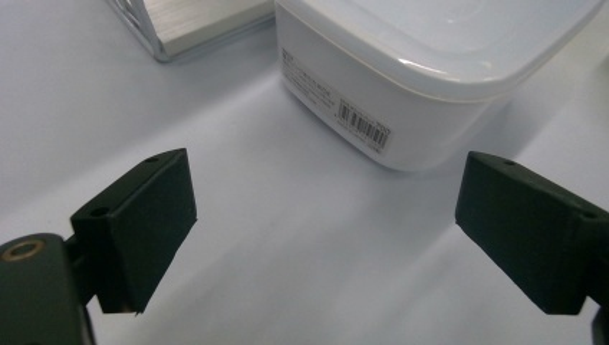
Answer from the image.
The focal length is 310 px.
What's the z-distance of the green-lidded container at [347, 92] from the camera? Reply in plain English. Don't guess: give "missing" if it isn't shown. missing
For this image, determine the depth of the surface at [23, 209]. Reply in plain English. The surface at [23, 209] lies at roughly 13.7cm from the camera.
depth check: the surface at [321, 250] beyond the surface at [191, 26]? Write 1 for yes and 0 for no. 0
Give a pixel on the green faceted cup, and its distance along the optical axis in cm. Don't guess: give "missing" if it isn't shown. missing
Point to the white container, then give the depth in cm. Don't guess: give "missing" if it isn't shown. [402, 79], 9.9cm
